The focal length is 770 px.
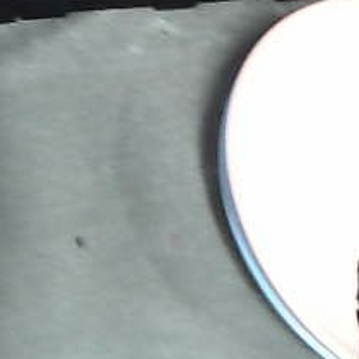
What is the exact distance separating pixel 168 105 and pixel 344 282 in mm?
119

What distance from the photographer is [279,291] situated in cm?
34.2

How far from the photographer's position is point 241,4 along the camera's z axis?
1.379ft

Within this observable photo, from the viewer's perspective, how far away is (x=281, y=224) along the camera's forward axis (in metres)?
0.369

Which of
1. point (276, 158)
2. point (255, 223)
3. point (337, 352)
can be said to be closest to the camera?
point (337, 352)

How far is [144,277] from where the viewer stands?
34.9 centimetres

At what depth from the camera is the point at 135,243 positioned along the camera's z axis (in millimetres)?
353

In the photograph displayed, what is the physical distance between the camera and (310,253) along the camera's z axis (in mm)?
371

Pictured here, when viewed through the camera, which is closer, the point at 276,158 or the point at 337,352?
the point at 337,352

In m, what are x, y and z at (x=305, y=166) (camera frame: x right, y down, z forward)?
(0.063, -0.007, 0.390)

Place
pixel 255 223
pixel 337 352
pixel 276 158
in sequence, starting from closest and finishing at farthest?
pixel 337 352 < pixel 255 223 < pixel 276 158

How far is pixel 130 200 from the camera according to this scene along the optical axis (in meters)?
0.360

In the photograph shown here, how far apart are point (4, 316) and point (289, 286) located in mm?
124

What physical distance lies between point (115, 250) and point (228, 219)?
0.055 meters

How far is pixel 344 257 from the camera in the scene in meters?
0.378

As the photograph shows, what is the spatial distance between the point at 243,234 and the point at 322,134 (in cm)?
8.4

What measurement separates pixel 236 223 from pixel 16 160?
104 mm

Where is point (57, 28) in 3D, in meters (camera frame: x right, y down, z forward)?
(-0.061, -0.075, 0.380)

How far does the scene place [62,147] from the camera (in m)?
0.359

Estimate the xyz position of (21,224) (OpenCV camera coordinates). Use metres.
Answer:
(-0.069, 0.019, 0.341)

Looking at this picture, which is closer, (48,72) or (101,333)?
(101,333)

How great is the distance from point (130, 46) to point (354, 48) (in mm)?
122
